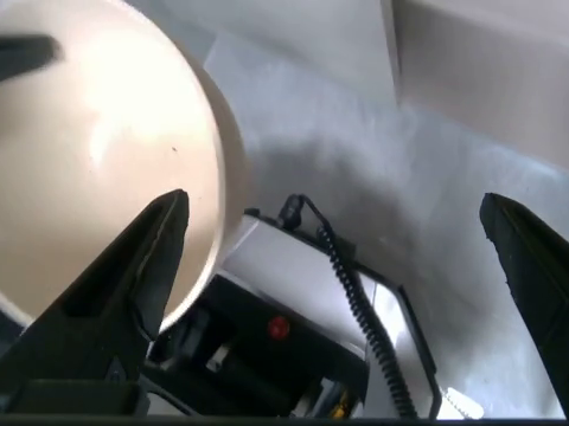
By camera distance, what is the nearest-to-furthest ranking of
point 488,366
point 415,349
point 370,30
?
point 370,30 → point 415,349 → point 488,366

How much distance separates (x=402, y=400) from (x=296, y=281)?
0.189 metres

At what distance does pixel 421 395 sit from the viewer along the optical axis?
450mm

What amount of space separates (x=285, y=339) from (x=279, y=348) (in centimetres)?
1.8

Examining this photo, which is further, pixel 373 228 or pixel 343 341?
pixel 373 228

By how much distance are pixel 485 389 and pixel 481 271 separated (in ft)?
0.629

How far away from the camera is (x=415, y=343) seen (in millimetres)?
453

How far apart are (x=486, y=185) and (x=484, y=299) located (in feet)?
0.615

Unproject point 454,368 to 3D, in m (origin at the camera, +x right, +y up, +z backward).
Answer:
(0.282, -0.259, -0.623)

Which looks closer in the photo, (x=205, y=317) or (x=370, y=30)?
(x=370, y=30)

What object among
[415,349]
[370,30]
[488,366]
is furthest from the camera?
[488,366]

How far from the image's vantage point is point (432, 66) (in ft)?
1.727

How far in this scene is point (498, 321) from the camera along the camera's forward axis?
23.60 inches

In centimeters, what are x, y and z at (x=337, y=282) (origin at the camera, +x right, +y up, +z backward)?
(6.6, -8.6, -48.1)

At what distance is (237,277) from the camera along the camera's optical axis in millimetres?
539

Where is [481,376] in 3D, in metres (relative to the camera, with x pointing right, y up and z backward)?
(0.321, -0.267, -0.607)

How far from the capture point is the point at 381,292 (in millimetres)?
463

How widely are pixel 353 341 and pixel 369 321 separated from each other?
0.042m

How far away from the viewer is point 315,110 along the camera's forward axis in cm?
71.7

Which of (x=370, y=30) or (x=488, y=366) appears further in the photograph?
(x=488, y=366)

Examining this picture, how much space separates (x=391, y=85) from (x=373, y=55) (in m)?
0.078

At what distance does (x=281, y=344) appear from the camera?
0.533 metres

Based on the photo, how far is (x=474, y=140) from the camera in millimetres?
621
